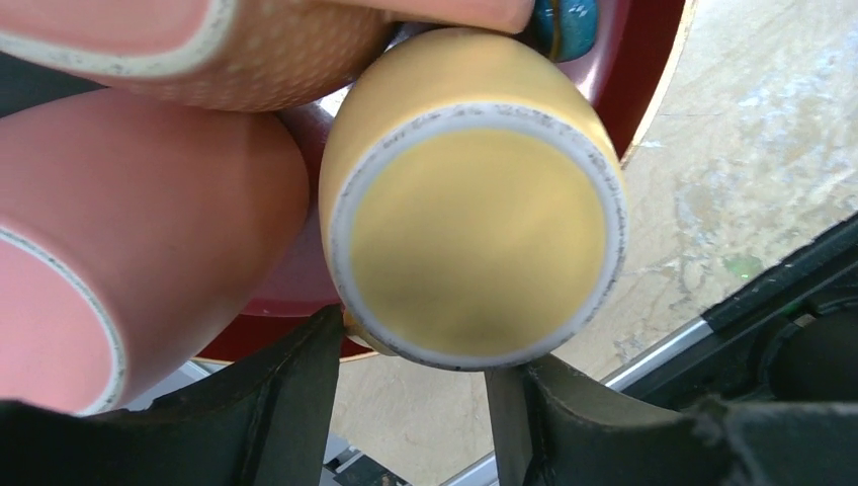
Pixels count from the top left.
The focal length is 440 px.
### If you swept your eyes up from the bottom edge of the picture, which of the dotted pink-rimmed cup at (273, 50) or the plain pink cup at (152, 203) would you come to first?
(A) the plain pink cup (B) the dotted pink-rimmed cup
A

### Going from the bottom of the image toward the top, which do you get to later: the dotted pink-rimmed cup at (273, 50) or the plain pink cup at (152, 203)?
(A) the dotted pink-rimmed cup (B) the plain pink cup
A

